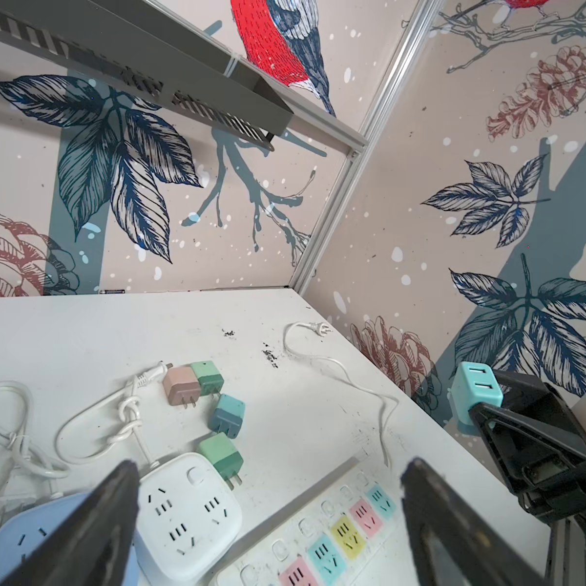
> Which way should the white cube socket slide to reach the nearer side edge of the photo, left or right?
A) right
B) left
B)
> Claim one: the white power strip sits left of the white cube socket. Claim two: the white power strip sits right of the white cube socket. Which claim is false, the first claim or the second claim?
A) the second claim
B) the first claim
B)
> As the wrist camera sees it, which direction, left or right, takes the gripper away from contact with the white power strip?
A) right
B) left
B)
